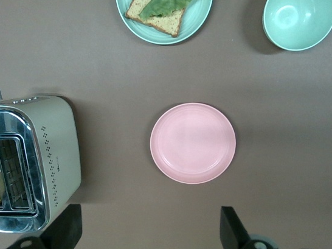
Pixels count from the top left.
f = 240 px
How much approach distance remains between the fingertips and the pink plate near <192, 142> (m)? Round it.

Looks like 0.41 meters.

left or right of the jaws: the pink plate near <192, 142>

Going by the photo, right.

